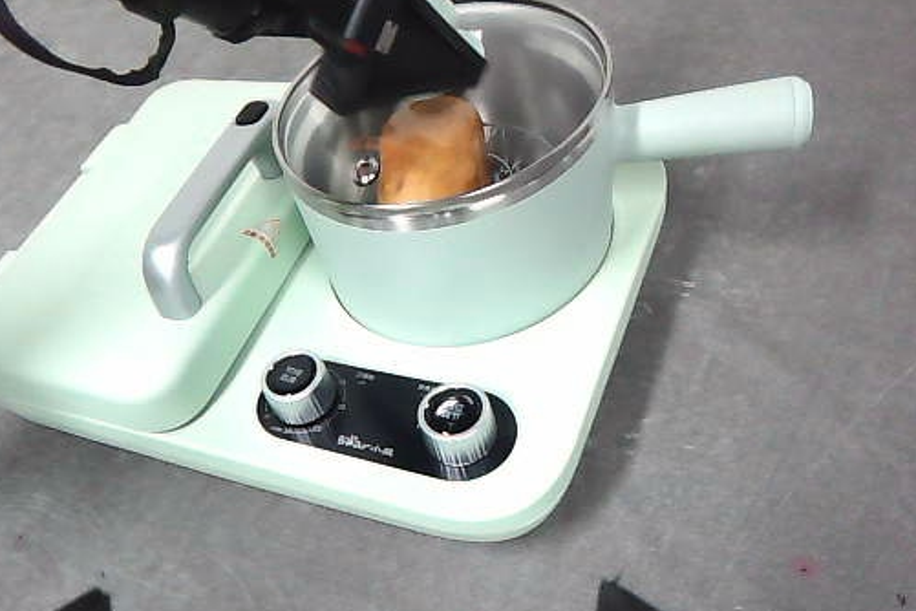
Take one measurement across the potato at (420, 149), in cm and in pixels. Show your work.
Physical size ≈ 5.0 cm
Edge pixels: (378, 153), (486, 143)
Size in the image = √((486 - 378)² + (153 - 143)²) = 108 px
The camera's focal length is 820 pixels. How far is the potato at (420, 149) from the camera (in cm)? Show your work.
Depth = focal length · physical size / size in the image = 820 · 5.0 / 108 = 38.0 cm
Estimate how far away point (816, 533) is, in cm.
36.4
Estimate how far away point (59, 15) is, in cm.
91.6
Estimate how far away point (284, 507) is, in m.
0.45
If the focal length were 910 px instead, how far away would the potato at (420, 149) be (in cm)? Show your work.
Depth = focal length · physical size / size in the image = 910 · 5.0 / 108 = 42.1 cm
